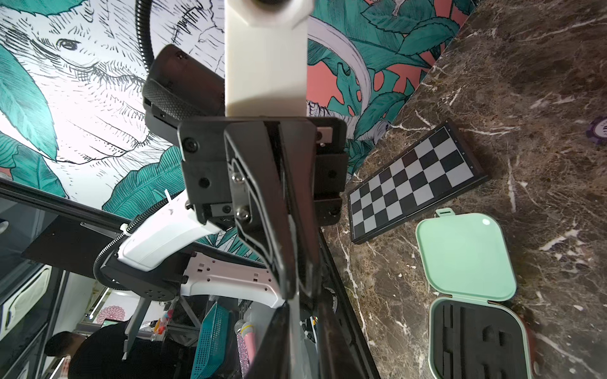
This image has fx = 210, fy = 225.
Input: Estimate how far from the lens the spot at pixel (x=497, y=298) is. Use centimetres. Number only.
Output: 26.8
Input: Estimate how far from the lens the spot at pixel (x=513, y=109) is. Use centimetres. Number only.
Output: 35.6
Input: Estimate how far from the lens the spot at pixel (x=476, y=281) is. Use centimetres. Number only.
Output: 28.4
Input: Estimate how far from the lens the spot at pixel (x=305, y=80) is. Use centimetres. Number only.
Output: 11.1
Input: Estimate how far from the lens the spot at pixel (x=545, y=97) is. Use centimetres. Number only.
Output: 32.6
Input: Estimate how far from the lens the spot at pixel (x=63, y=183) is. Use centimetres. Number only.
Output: 54.2
